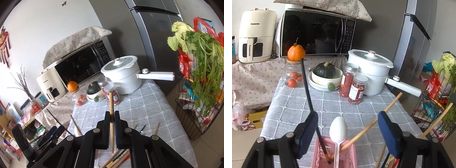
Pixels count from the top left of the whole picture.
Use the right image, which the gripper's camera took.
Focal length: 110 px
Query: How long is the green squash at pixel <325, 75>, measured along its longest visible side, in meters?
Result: 0.107 meters.
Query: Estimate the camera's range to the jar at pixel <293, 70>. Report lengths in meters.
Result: 0.435 meters.
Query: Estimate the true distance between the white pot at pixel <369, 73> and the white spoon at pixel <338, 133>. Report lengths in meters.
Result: 0.329 meters.
